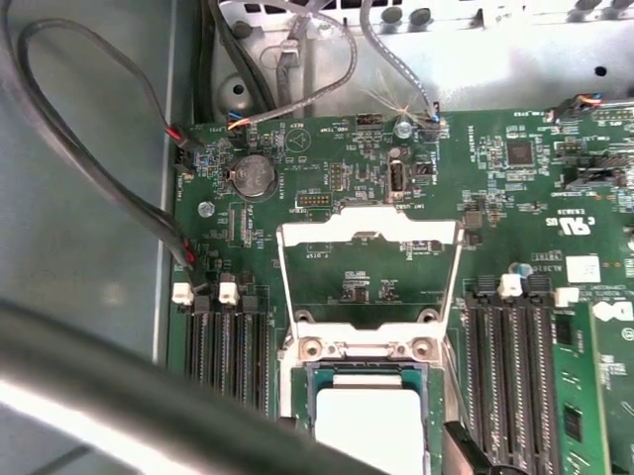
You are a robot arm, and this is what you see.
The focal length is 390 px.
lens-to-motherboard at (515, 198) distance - 174 millimetres
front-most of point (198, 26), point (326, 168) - Point (326, 168)
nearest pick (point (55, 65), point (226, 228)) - Point (55, 65)
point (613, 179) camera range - 162 millimetres
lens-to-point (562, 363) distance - 152 millimetres
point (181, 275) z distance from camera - 181 millimetres
